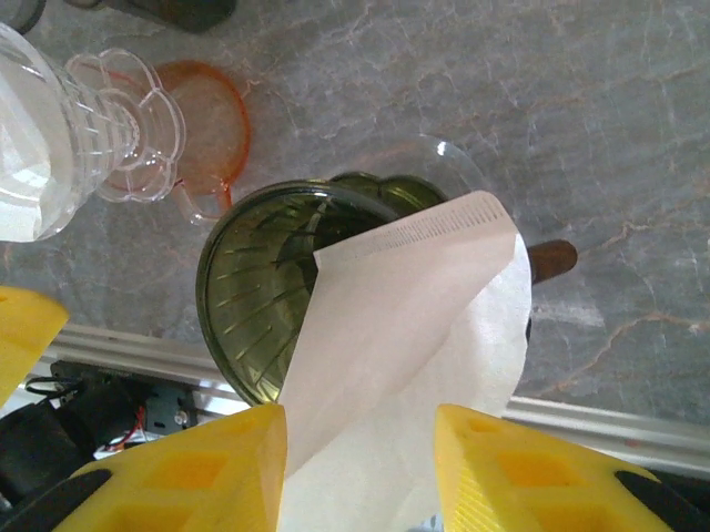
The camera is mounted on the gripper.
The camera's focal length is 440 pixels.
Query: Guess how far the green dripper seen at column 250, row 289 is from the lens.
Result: 19 cm
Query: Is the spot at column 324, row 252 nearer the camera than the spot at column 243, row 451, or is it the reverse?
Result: the spot at column 243, row 451
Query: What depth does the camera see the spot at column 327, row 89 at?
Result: 32 cm
